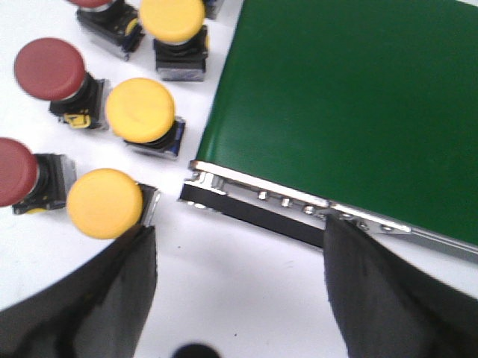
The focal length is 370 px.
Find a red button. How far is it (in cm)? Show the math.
Location: (48, 63)
Endpoints: (49, 38), (49, 100)
Apparent size = 100 − 38 = 62 px
Physical size ≈ 3.6 cm
Distance = focal length × physical size / apparent size = 370 × 3.6 / 62 = 21.5 cm
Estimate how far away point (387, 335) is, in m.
0.08
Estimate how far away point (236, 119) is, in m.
0.21
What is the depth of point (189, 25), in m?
0.22
